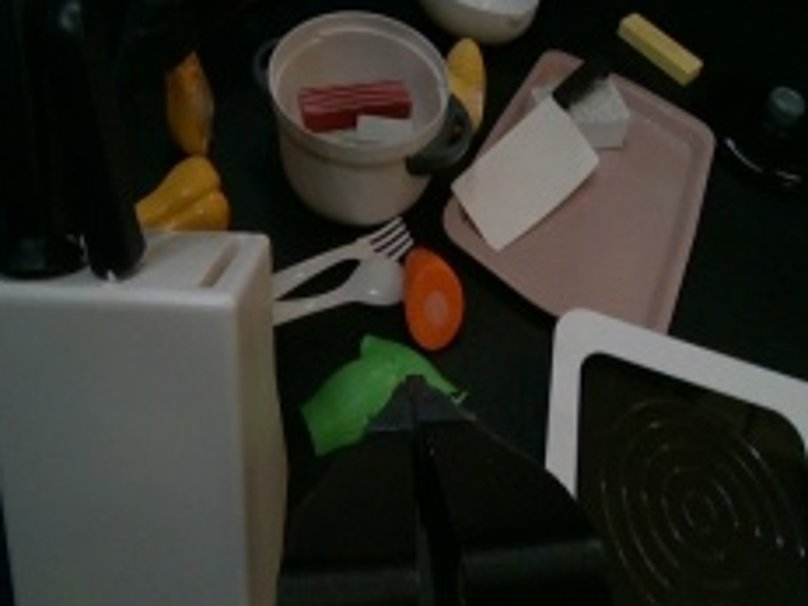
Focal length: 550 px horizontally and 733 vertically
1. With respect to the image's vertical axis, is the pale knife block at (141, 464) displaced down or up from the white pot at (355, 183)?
Down
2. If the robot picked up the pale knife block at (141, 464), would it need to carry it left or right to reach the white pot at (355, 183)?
Right
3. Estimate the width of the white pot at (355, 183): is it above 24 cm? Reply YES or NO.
NO
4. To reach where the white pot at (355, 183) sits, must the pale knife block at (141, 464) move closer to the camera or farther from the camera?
Farther
